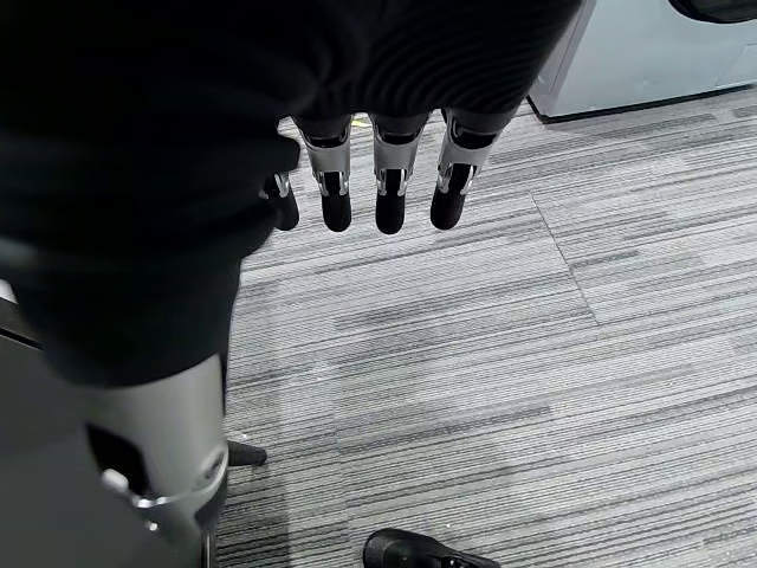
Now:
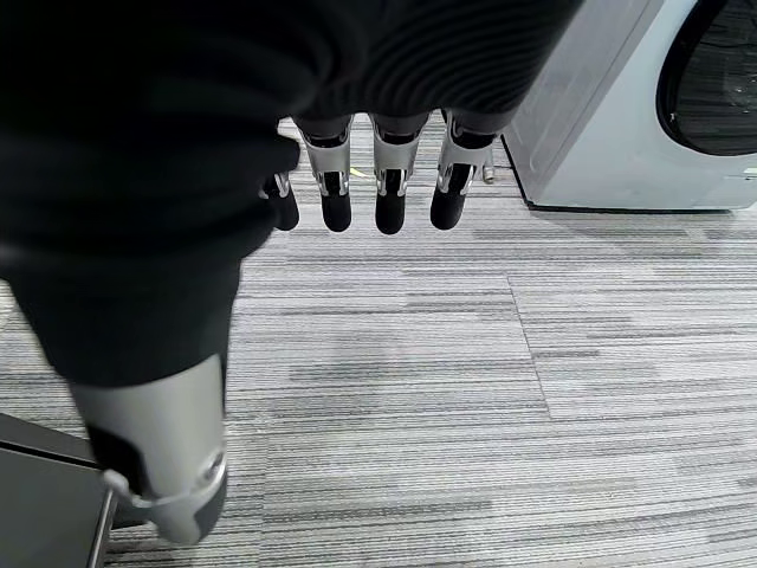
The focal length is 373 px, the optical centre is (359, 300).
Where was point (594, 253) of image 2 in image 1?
[619, 155]
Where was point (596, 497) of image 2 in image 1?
[654, 387]
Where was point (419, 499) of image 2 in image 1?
[479, 415]
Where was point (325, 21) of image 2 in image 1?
on the gripper
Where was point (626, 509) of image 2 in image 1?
[686, 394]
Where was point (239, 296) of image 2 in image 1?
[274, 263]
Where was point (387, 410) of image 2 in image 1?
[433, 341]
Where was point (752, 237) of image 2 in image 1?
out of view
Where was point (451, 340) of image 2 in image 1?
[485, 267]
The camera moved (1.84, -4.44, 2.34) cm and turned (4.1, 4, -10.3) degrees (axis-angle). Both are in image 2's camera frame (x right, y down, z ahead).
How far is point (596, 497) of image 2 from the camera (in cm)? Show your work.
Match in image 1: (654, 387)
Lens distortion: small
Corrected for the turn = (654, 387) rotated by (-4.1, -4, 10.3) degrees = (599, 459)
Disparity in y = 459 - 497 = -38 px
Pixels from centre = 459 - 300 = 159 px
Depth = (focal length · move down - pixels from centre · move ahead) / disparity = (373 · (-4.44) - 159 · 2.34) / (-38) = (-1656.12 - 372.06) / (-38) = -2028.18 / (-38) = 53.4 cm
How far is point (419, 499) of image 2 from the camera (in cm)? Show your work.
Match in image 1: (479, 415)
Lens distortion: small
Corrected for the turn = (479, 415) rotated by (-4.1, -4, 10.3) degrees = (429, 460)
Disparity in y = 460 - 499 = -39 px
Pixels from centre = 460 - 300 = 160 px
Depth = (focal length · move down - pixels from centre · move ahead) / disparity = (373 · (-4.44) - 160 · 2.34) / (-39) = (-1656.12 - 374.4) / (-39) = -2030.52 / (-39) = 52.1 cm
